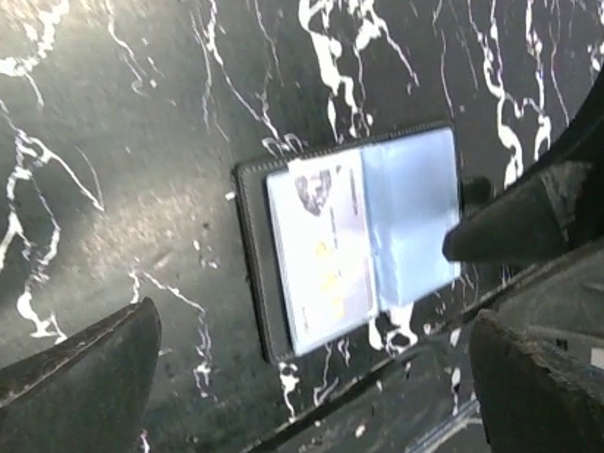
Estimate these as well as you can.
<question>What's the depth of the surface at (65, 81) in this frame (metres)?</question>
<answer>About 0.221 metres.</answer>
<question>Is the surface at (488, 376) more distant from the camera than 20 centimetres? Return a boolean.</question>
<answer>False</answer>
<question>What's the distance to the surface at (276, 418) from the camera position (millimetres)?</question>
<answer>About 303 millimetres.</answer>
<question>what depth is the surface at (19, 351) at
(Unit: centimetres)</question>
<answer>About 22.3 centimetres.</answer>
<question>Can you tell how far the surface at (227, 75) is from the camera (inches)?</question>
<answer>About 10.3 inches.</answer>
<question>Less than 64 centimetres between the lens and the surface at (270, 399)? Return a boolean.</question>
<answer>True</answer>
